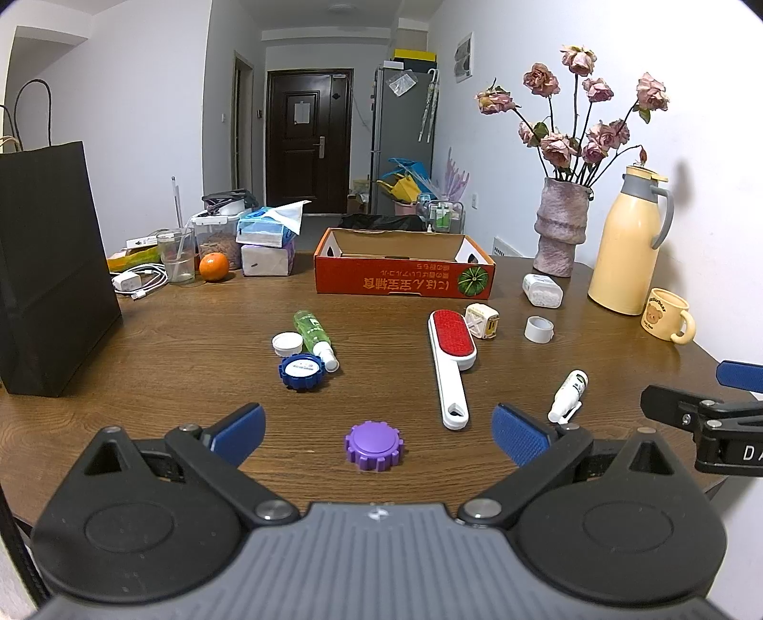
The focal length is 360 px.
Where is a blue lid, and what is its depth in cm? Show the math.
Position in the image: (300, 371)
Edge pixels: (279, 371), (325, 371)
Span in pixels = 325 − 279 = 46 px
Physical span ≈ 5.3 cm
Distance = focal length × physical span ÷ span in pixels = 360 × 5.3 ÷ 46 = 41.5 cm
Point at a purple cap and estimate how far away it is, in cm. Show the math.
Position in the image: (372, 444)
Edge pixels: (344, 444), (402, 447)
Span in pixels = √((402 − 344)² + (447 − 444)²) = 58 px
Physical span ≈ 5.3 cm
Distance = focal length × physical span ÷ span in pixels = 360 × 5.3 ÷ 58 = 32.9 cm
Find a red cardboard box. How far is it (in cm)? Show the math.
Position in the image: (353, 261)
Edge pixels: (314, 259), (494, 267)
Span in pixels = √((494 − 314)² + (267 − 259)²) = 180 px
Physical span ≈ 31.8 cm
Distance = focal length × physical span ÷ span in pixels = 360 × 31.8 ÷ 180 = 63.6 cm
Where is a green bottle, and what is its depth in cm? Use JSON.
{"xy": [319, 345], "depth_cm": 43.2}
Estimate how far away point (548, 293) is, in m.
0.62
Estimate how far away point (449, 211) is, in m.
2.12
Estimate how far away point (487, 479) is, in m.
0.29
